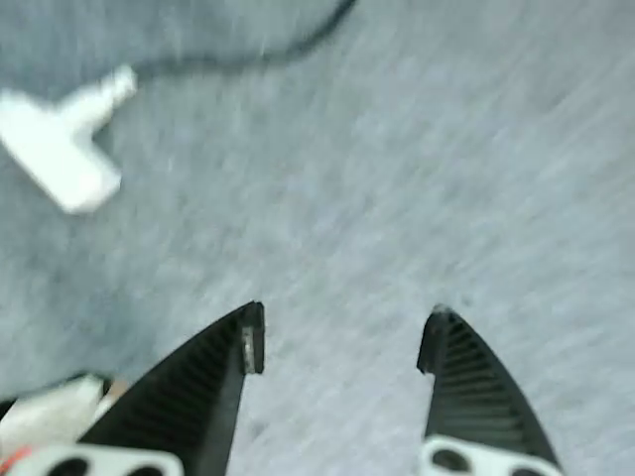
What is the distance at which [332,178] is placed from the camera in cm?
22.5

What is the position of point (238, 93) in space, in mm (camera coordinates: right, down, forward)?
(-33, -65, 208)

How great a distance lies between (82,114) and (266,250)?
0.347ft

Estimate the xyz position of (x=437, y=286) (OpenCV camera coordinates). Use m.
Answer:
(0.070, 0.029, 0.251)

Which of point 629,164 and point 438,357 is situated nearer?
point 438,357

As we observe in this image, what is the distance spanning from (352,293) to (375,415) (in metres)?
0.087

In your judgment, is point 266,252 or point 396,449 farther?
point 396,449

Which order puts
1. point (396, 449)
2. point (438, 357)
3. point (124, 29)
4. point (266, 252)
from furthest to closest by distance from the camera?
point (396, 449) > point (266, 252) > point (124, 29) > point (438, 357)

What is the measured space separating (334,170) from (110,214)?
11.4cm

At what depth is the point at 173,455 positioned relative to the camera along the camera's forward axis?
0.077 meters

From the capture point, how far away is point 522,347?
0.270 meters

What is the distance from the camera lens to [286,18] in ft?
0.652

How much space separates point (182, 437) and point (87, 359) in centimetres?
20.3

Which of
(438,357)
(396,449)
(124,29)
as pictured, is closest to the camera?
(438,357)

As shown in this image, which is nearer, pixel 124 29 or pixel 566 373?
pixel 124 29

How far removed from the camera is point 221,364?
0.330 ft

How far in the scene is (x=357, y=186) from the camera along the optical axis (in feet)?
0.746

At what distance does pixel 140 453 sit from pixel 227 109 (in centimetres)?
16.6

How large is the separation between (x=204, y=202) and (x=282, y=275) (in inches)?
2.21

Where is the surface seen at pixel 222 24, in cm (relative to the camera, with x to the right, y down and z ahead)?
(-3.9, -9.2, 19.8)

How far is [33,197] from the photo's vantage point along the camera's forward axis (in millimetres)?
220

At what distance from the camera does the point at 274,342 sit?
25.8 centimetres

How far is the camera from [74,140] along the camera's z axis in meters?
0.204
